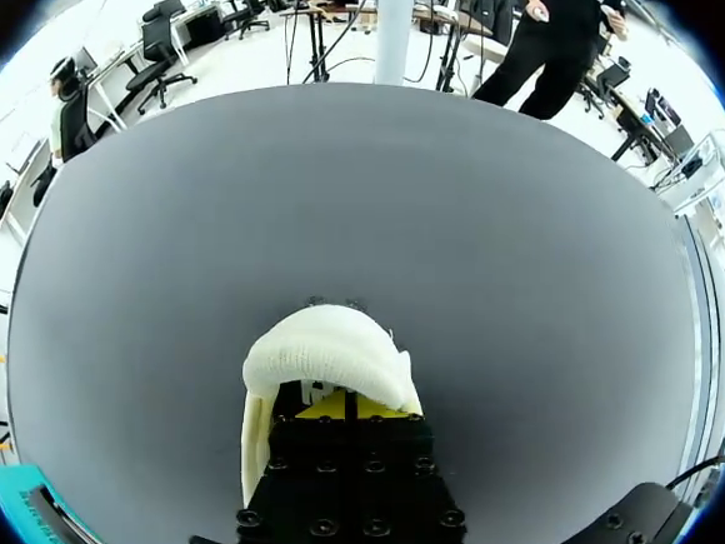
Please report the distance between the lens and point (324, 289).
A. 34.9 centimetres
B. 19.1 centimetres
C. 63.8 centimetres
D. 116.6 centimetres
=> B.
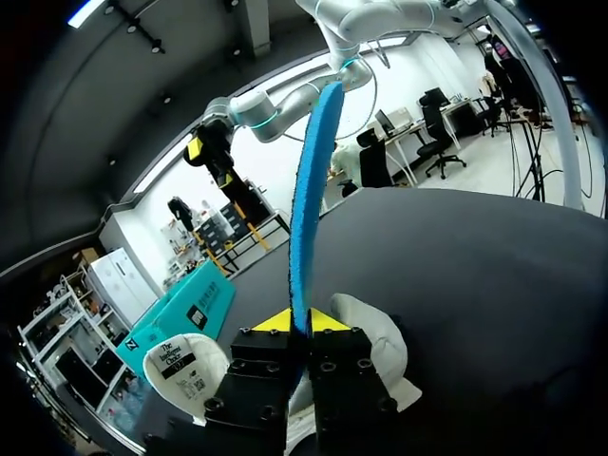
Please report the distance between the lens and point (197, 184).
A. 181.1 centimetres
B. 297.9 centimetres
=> B.
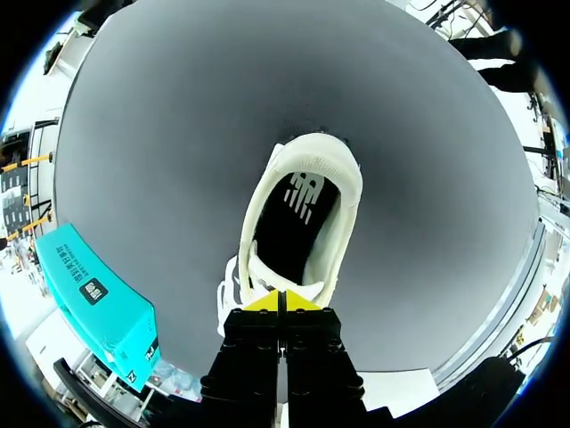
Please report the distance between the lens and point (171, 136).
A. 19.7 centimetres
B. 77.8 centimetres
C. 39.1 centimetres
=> A.
